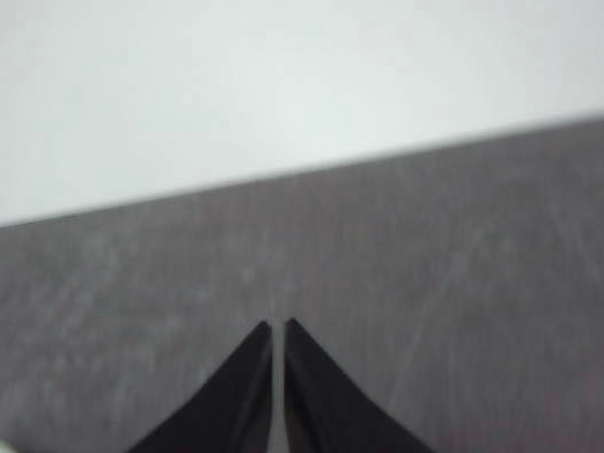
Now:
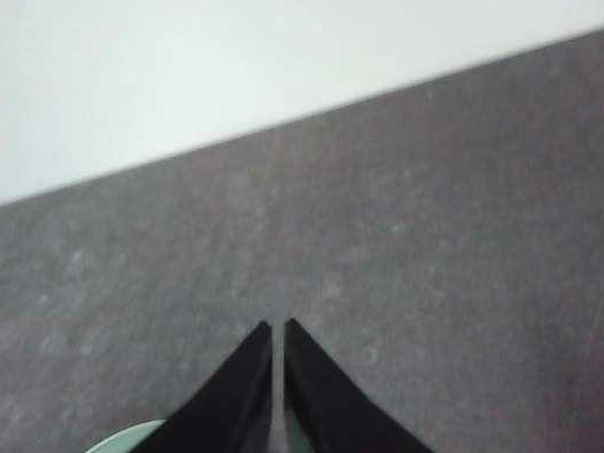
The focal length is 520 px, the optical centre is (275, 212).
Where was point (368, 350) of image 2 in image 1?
[196, 376]
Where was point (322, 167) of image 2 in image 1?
[185, 231]
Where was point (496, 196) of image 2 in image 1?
[340, 253]
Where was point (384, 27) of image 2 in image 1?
[258, 119]
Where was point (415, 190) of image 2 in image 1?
[269, 248]
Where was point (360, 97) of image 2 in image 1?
[232, 182]
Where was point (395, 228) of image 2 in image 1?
[244, 276]
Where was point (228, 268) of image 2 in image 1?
[63, 310]
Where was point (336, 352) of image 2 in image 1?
[161, 380]
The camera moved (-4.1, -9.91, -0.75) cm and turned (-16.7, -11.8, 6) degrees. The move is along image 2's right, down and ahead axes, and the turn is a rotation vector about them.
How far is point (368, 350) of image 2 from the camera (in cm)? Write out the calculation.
Same point in image 1: (196, 376)
Lens distortion: small
Corrected for the turn = (196, 376) rotated by (16.7, 11.8, -6) degrees = (314, 220)
Shift in y = 220 - 350 = -130 px
Pixels from centre = 220 - 212 = 8 px
Depth = (focal length * move down - pixels from centre * move ahead) / shift = (520 * (-9.91) - 8 * (-0.75)) / (-130) = (-5153.2 - (-6)) / (-130) = -5147.2 / (-130) = 39.6 cm
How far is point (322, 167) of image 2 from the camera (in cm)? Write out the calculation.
Same point in image 1: (185, 231)
Lens distortion: small
Corrected for the turn = (185, 231) rotated by (16.7, 11.8, -6) degrees = (287, 81)
Shift in y = 81 - 167 = -86 px
Pixels from centre = 81 - 212 = -131 px
Depth = (focal length * move down - pixels from centre * move ahead) / shift = (520 * (-9.91) - (-131) * (-0.75)) / (-86) = (-5153.2 - 98.25) / (-86) = -5251.45 / (-86) = 61.1 cm
